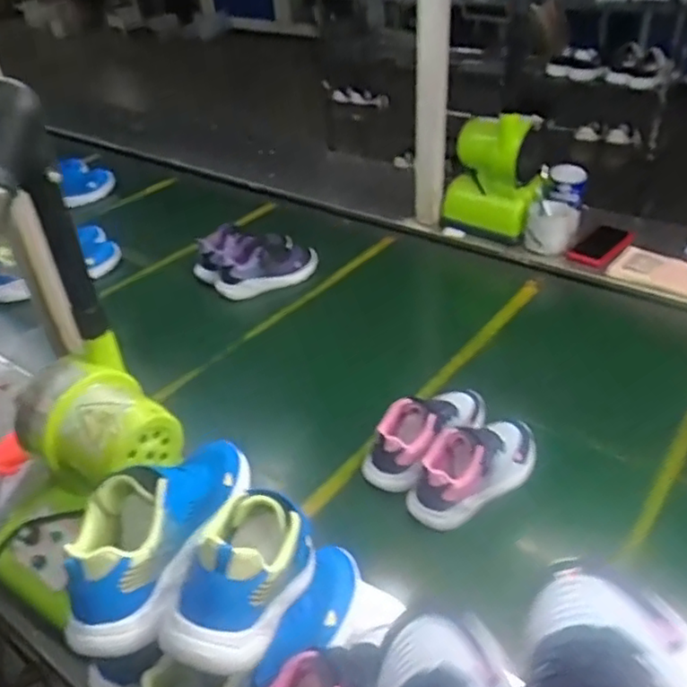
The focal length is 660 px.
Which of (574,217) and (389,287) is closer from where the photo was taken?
(574,217)

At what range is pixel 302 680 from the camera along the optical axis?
0.584 metres

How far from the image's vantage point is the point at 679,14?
1464 mm

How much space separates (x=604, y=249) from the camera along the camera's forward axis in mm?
1402

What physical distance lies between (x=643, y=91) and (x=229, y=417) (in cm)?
133.6

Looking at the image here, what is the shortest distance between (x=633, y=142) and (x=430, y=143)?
0.755m

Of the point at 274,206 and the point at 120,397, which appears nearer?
the point at 120,397

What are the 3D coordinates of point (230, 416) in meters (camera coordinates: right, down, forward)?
(-0.297, 0.191, 1.723)

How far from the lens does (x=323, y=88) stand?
7.185 feet

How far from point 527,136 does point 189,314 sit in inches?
28.40

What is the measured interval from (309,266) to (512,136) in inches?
17.49

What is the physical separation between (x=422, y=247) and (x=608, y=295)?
36.5 centimetres

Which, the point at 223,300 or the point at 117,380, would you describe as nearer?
the point at 117,380

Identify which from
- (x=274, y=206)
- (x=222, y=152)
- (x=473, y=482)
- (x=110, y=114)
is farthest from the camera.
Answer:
(x=110, y=114)

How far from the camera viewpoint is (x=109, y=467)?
2.195 ft

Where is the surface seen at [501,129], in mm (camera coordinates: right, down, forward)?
(280, -379, 1166)

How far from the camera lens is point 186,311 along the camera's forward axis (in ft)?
4.284

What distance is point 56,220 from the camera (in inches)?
25.02

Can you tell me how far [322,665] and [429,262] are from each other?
89.6cm

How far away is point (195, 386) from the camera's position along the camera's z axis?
1704 mm

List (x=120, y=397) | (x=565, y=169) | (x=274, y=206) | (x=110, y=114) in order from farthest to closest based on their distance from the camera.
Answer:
(x=110, y=114) > (x=274, y=206) > (x=565, y=169) > (x=120, y=397)

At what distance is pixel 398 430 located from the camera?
34.06 inches

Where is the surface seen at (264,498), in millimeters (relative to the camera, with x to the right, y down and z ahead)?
(-71, 138, 586)
